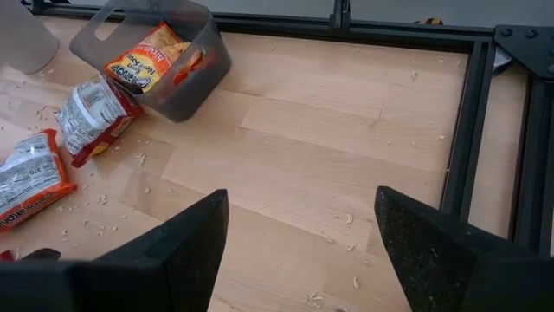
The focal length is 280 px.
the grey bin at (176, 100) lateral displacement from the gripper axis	Left by 13.8 cm
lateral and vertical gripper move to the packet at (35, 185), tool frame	Left by 32.9 cm / down by 11.1 cm
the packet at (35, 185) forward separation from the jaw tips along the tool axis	23.5 cm
